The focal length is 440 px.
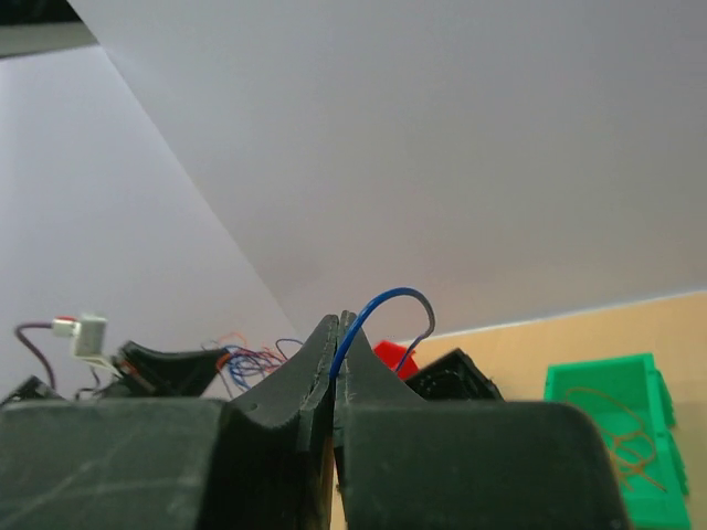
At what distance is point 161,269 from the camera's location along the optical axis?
95.3 centimetres

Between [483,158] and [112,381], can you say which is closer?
[112,381]

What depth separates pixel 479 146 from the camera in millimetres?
709

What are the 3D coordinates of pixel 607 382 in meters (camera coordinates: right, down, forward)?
(0.306, 0.139, 0.526)

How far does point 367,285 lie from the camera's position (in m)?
0.989

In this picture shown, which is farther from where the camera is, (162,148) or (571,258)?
(162,148)

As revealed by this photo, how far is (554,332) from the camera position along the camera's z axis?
75.2 cm

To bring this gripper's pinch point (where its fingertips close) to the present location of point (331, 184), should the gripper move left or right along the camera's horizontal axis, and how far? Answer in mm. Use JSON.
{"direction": "left", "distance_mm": 43}

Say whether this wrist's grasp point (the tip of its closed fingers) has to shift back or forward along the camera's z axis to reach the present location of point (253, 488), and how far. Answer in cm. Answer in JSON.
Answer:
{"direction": "back", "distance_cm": 10.8}

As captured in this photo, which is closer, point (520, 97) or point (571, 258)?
point (520, 97)

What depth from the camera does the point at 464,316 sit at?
2.955 feet

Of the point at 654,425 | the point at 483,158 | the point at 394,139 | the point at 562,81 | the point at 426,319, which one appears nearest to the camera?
the point at 654,425

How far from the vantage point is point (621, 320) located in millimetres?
686

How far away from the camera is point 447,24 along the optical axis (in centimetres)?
64.1

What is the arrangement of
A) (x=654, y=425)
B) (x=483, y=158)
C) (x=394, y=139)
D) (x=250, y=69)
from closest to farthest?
(x=654, y=425), (x=483, y=158), (x=394, y=139), (x=250, y=69)

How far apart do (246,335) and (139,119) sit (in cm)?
56.3

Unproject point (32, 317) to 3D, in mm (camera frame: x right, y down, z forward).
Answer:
(-568, 87, 758)

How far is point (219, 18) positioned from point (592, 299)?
0.855m

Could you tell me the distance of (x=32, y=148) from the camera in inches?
32.28

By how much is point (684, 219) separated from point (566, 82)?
0.854 ft

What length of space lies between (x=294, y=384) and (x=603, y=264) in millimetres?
751

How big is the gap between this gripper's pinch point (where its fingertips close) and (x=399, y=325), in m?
0.870

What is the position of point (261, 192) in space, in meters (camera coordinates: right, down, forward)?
(-0.217, -0.173, 1.001)

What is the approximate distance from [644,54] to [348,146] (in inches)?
18.69

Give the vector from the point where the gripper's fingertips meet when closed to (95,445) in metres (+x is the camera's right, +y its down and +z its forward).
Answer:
(-0.014, -0.006, -0.117)

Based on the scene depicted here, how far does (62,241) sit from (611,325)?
3.228ft

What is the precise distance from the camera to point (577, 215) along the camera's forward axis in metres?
0.691
